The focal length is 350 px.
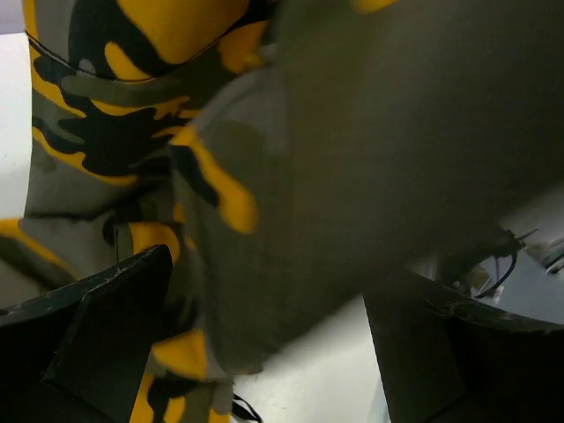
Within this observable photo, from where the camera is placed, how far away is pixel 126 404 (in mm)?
109

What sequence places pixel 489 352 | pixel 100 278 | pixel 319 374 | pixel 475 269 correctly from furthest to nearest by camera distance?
pixel 475 269
pixel 319 374
pixel 100 278
pixel 489 352

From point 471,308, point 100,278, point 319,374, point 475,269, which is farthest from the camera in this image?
point 475,269

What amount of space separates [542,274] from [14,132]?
3.437ft

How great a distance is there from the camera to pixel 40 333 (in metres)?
0.069

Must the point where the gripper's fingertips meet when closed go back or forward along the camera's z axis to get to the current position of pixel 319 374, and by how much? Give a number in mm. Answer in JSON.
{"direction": "forward", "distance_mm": 243}

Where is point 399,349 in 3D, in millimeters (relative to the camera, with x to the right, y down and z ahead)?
(36, 39, 101)

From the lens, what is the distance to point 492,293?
0.653m

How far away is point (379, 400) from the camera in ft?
1.337

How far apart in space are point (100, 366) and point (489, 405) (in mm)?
92

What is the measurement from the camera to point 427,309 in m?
0.083

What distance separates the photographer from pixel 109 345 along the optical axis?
0.098 metres

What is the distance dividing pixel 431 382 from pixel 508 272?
79.9cm

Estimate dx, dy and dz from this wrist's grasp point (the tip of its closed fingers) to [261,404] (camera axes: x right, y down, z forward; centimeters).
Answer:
(-0.9, 17.2, 19.3)

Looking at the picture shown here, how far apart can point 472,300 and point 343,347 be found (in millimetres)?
374

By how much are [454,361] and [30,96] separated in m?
0.550

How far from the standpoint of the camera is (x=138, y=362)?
0.387 ft

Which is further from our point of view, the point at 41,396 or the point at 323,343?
the point at 323,343

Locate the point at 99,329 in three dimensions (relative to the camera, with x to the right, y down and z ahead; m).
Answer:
(-0.047, 0.031, 0.092)

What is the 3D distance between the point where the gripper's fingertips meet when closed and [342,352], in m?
0.326

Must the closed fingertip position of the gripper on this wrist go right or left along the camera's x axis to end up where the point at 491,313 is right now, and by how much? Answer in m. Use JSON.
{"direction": "right", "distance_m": 0.054}

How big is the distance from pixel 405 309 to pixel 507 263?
2.672ft

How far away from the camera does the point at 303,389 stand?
372 mm

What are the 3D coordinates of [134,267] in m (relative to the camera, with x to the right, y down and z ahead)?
(-0.047, 0.018, 0.115)

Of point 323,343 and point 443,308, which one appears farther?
point 323,343

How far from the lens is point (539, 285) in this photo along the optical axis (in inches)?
29.98

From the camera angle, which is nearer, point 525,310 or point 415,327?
point 415,327
